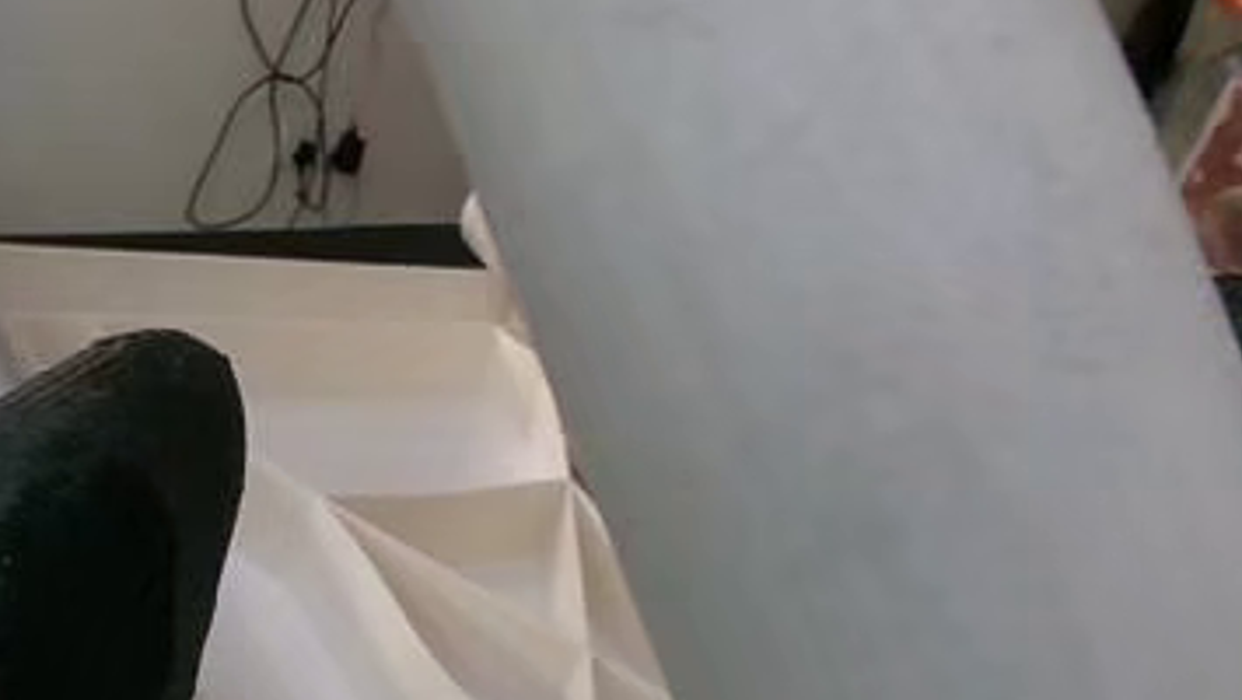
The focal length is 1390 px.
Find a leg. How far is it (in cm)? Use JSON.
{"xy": [792, 141], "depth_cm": 6.0}
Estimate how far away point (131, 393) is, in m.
0.085
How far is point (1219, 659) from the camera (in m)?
0.061
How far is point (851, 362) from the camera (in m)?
0.060
